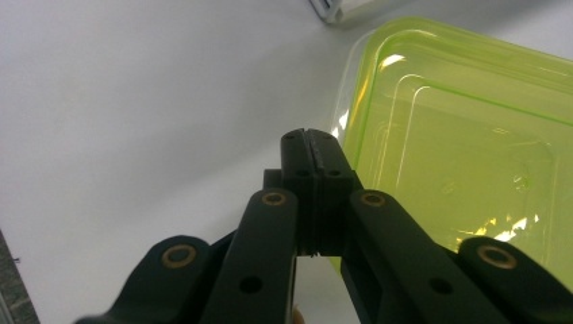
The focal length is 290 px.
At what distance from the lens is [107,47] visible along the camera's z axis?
0.495ft

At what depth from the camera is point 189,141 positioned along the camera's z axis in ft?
0.489

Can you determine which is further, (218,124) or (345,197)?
(218,124)

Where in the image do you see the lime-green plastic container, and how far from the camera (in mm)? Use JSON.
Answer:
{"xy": [466, 155], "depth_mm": 168}

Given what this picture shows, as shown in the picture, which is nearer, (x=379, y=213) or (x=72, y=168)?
(x=379, y=213)

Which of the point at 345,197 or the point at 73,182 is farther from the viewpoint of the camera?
the point at 73,182

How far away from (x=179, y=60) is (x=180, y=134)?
0.040 meters

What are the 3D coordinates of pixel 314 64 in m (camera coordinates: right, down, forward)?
(0.015, -0.054, 0.161)

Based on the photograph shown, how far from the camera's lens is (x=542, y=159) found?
172 millimetres

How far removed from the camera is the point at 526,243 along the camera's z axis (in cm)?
16.7

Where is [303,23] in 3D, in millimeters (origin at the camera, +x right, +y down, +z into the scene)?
(9, -77, 163)

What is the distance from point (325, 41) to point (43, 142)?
153mm

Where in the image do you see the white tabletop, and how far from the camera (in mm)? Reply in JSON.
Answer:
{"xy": [135, 101], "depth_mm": 149}

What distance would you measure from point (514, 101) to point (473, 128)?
0.031m

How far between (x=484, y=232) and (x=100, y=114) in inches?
8.53

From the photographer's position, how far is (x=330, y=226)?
0.086 metres

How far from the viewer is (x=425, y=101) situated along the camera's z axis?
16.7 cm

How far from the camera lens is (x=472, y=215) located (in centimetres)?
16.5

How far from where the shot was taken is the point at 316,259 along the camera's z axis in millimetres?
150
